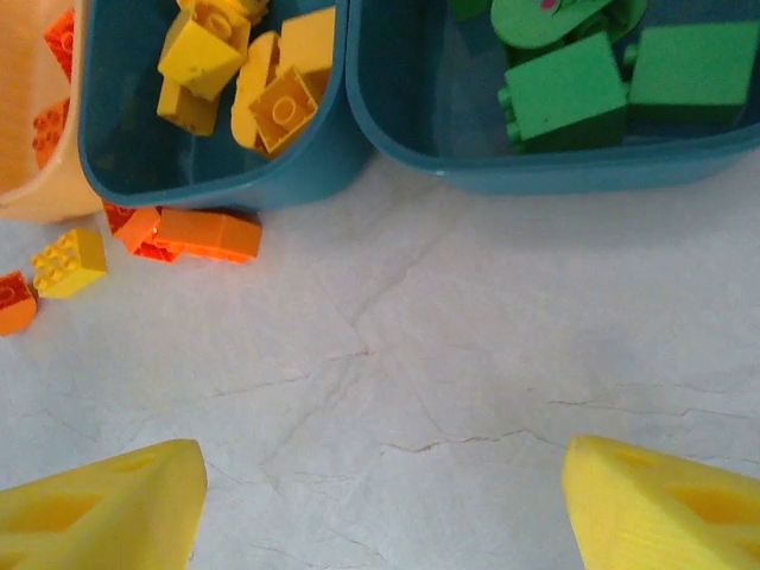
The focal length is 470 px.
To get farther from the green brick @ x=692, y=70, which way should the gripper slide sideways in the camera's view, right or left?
left
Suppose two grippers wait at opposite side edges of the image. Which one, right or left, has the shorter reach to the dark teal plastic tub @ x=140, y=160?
left
